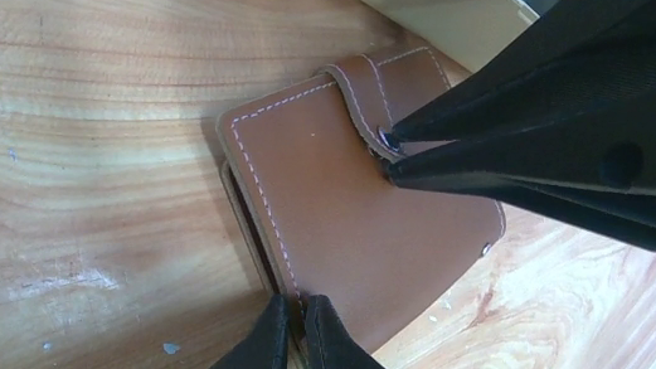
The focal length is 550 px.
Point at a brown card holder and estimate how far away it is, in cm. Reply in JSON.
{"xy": [367, 242], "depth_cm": 16.4}
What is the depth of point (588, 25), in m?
0.10
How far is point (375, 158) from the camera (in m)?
0.17
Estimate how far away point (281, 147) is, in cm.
14.8
